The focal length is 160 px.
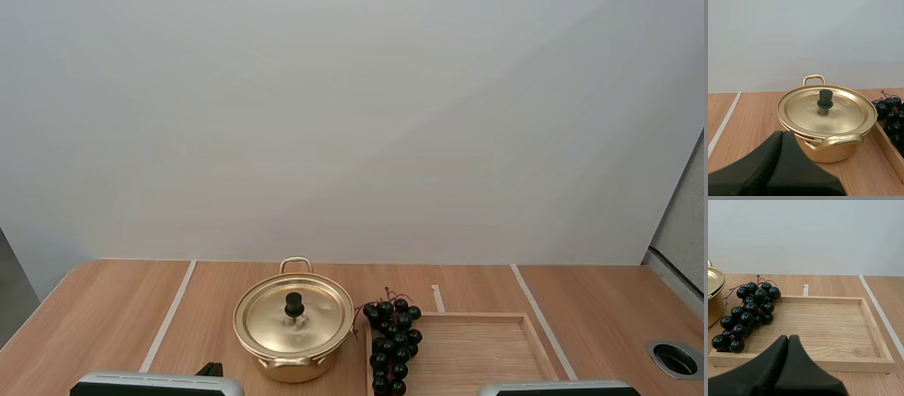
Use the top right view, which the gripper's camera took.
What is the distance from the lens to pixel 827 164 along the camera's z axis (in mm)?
267

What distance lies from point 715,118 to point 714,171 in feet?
0.495

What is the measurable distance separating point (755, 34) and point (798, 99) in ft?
0.703

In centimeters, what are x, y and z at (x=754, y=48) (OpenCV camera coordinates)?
(-13.3, -12.9, 41.9)

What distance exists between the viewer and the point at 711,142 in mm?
306

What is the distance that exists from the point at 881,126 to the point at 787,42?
0.967 feet

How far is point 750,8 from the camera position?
14.62 inches

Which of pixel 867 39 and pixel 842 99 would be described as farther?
pixel 867 39

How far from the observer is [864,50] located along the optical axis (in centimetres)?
44.7

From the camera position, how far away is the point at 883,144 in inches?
11.44

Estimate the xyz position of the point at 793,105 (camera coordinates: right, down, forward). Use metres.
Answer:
(-0.023, 0.013, 0.299)

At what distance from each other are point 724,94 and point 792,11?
0.295m

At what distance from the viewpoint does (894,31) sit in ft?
1.401

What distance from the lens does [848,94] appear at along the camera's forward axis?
33.0cm

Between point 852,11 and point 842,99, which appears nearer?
point 842,99

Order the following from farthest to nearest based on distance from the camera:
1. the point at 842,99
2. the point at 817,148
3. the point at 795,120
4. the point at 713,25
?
the point at 713,25 → the point at 842,99 → the point at 795,120 → the point at 817,148

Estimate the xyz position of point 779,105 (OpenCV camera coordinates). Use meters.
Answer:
(-0.047, 0.014, 0.292)

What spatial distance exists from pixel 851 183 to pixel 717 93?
424 millimetres

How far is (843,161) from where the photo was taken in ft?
0.901

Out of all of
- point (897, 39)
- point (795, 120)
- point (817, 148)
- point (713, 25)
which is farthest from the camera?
point (897, 39)

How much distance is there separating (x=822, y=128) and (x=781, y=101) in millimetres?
103

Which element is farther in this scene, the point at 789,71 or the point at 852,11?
the point at 789,71

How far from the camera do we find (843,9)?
1.283 feet
